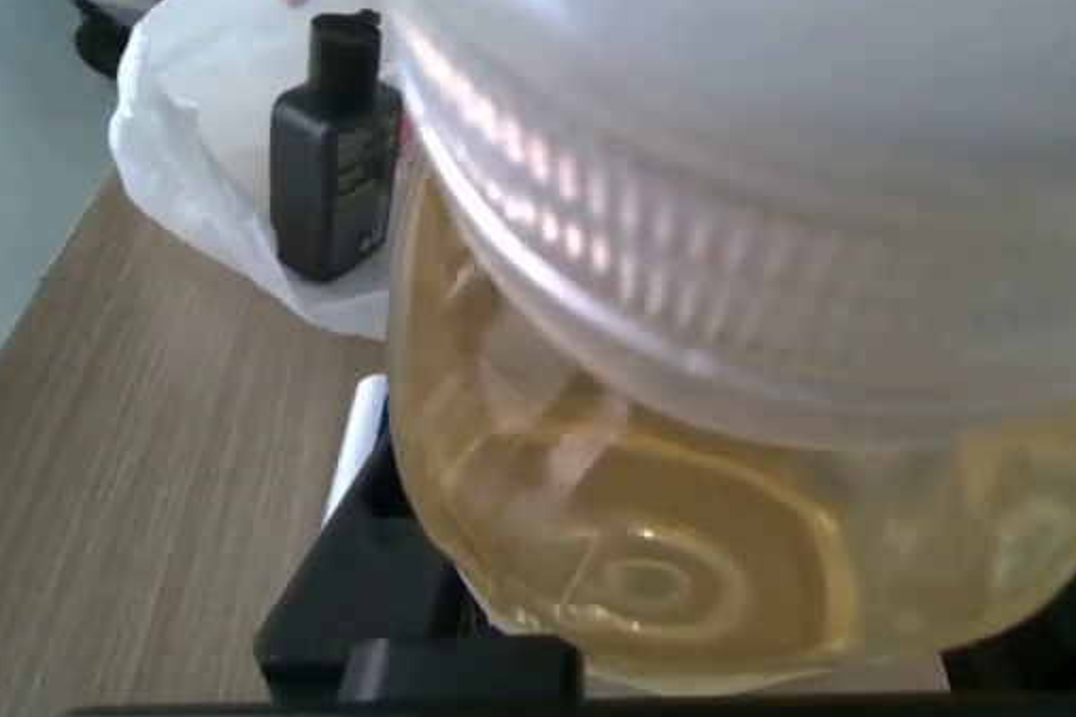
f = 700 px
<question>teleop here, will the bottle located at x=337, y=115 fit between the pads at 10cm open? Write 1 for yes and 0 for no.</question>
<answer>1</answer>
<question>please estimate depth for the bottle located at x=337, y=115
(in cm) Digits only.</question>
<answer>33.2</answer>
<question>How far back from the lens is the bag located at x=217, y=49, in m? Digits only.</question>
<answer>0.369</answer>
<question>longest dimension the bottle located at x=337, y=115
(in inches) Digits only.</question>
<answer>5.2</answer>
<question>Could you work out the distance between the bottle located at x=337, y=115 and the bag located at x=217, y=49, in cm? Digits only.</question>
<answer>10.1</answer>
